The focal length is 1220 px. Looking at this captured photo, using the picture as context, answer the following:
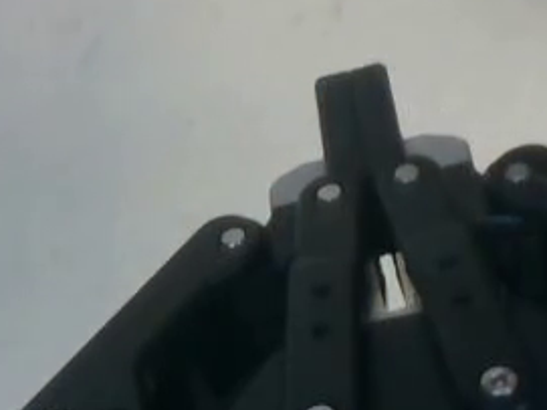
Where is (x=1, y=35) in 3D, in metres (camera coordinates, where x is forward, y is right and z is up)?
(0.496, -0.110, 0.068)

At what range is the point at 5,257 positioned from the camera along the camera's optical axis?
22.28 inches

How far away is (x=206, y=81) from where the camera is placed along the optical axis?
1.689ft

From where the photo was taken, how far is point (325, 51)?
0.509 meters

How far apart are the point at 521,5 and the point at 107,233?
0.205 m

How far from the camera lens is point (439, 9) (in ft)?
1.644

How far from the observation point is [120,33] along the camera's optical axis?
0.499 metres

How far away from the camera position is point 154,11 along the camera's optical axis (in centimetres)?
49.3

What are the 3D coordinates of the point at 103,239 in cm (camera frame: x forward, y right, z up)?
(56.3, -7.8, -1.6)

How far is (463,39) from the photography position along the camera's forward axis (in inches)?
20.09

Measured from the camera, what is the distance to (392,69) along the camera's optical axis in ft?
1.694

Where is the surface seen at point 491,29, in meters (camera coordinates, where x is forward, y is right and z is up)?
(0.508, 0.087, 0.070)

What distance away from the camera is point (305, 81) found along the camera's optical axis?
51.7cm
